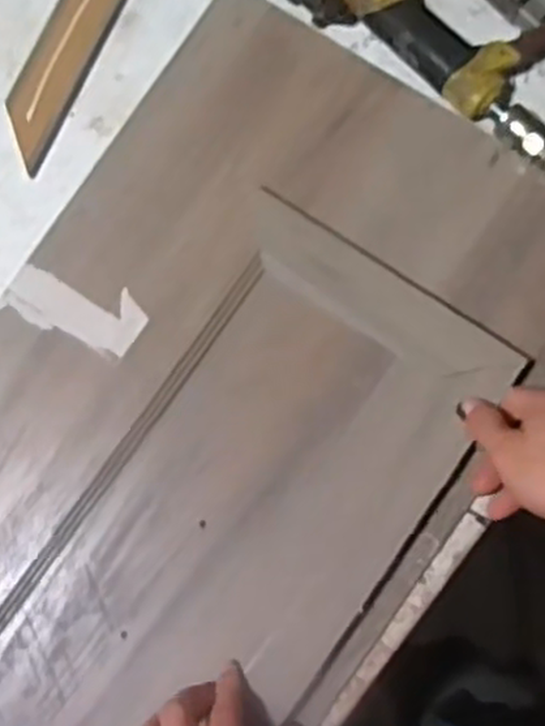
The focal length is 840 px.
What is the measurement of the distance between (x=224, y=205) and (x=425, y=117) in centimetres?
16.3

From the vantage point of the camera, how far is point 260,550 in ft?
1.904

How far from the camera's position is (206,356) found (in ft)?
1.987

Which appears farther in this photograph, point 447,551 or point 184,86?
point 184,86

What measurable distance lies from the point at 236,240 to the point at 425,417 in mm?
187

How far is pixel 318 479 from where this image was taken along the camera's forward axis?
0.589 meters

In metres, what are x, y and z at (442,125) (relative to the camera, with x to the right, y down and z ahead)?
(0.123, -0.172, 0.653)

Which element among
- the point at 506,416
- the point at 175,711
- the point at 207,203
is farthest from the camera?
the point at 207,203

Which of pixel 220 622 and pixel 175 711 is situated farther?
pixel 220 622

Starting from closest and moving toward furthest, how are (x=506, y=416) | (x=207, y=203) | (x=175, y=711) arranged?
(x=175, y=711)
(x=506, y=416)
(x=207, y=203)

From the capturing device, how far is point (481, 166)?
644mm

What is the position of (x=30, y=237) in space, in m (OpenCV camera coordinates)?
(-0.187, -0.094, 0.644)

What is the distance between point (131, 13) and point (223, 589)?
17.71 inches

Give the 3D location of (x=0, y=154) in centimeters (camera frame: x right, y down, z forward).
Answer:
(-21.4, -16.1, 66.0)

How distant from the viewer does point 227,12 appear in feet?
2.197

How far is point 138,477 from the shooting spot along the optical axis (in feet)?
1.939

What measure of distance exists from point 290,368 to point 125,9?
31.6 centimetres

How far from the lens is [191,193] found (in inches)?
25.15

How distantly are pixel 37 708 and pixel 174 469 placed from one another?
19.5cm

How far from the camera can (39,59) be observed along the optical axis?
666 millimetres

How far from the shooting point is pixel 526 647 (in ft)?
4.136

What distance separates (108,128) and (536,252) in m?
0.331

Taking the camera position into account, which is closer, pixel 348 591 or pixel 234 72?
pixel 348 591
